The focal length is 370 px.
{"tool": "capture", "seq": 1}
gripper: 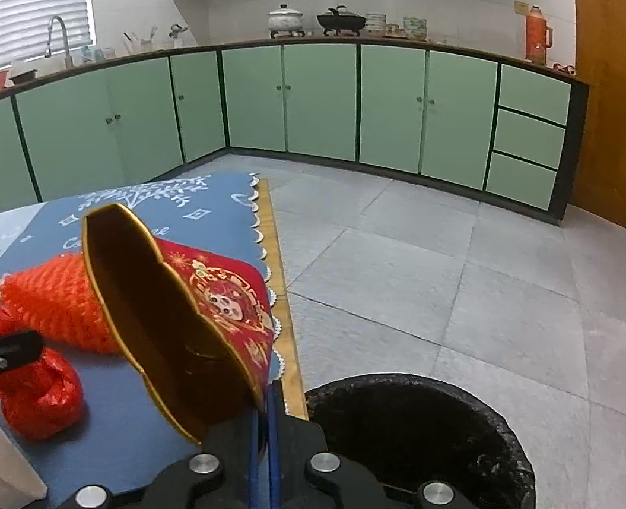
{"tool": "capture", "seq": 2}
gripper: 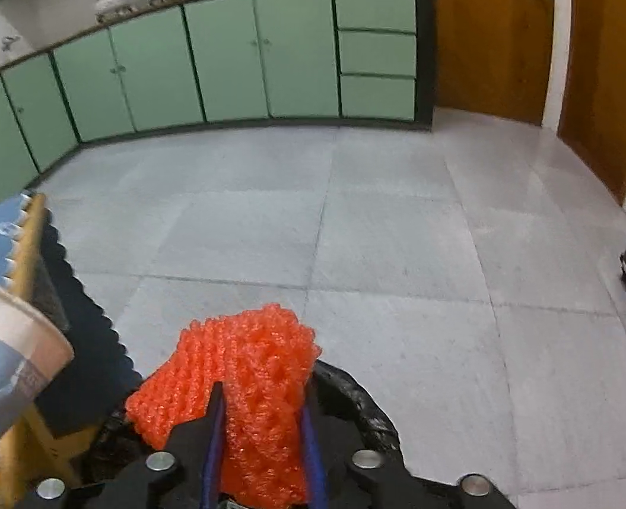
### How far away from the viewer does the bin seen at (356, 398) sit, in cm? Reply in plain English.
The distance between the camera and the bin seen at (356, 398) comes out to 38 cm.

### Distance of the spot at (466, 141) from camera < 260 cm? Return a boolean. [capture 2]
true

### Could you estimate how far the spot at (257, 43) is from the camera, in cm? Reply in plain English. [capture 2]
The z-distance from the camera to the spot at (257, 43) is 158 cm.

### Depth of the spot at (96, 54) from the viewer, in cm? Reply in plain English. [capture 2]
The spot at (96, 54) appears at a camera distance of 162 cm.

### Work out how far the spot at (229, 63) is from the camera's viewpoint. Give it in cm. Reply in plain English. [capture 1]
The distance between the lens and the spot at (229, 63) is 211 cm.

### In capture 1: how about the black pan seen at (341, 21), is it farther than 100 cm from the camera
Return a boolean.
true

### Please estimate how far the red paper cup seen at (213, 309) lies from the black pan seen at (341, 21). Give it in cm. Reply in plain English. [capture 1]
The Euclidean distance from the red paper cup seen at (213, 309) to the black pan seen at (341, 21) measures 228 cm.

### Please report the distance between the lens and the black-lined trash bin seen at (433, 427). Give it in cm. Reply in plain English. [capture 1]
The distance between the camera and the black-lined trash bin seen at (433, 427) comes out to 45 cm.

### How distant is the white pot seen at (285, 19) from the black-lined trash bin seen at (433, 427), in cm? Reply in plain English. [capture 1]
The actual distance between the black-lined trash bin seen at (433, 427) and the white pot seen at (285, 19) is close to 238 cm.

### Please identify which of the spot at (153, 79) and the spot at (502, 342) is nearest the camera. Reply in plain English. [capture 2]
The nearer to the camera, of the spot at (153, 79) and the spot at (502, 342), is the spot at (502, 342).

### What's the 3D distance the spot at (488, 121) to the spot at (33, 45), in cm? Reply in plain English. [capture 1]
The vector from the spot at (488, 121) to the spot at (33, 45) has a length of 251 cm.

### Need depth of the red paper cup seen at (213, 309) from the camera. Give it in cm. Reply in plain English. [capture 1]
Seen from the camera, the red paper cup seen at (213, 309) lies at a depth of 10 cm.

